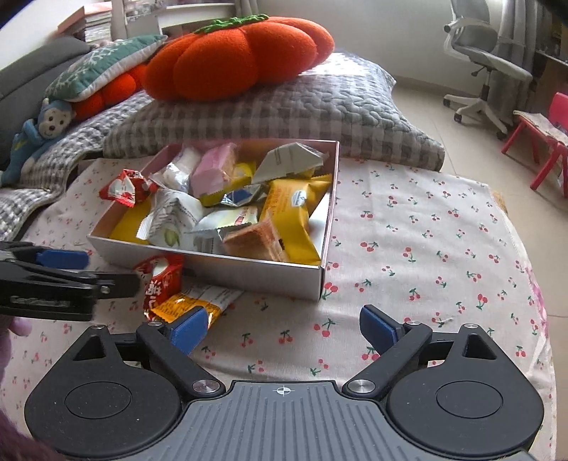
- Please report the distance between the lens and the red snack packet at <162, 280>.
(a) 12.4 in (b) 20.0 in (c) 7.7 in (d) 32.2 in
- c
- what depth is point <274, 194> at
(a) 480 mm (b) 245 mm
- b
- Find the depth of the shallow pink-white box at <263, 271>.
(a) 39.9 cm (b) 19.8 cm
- b
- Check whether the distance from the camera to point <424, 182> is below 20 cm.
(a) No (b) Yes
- a
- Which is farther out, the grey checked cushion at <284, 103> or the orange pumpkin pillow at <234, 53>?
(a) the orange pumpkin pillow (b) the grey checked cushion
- b
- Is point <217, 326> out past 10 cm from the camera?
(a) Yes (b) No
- a
